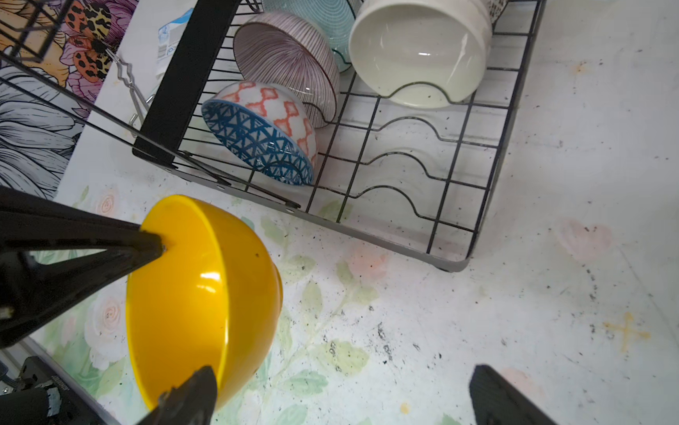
* **range to point (130, 291):** 16.9 centimeters.
* **point (182, 320) distance from lens:** 17.6 centimeters.
* **depth excess of point (455, 70) over point (106, 222):** 8.6 centimeters.
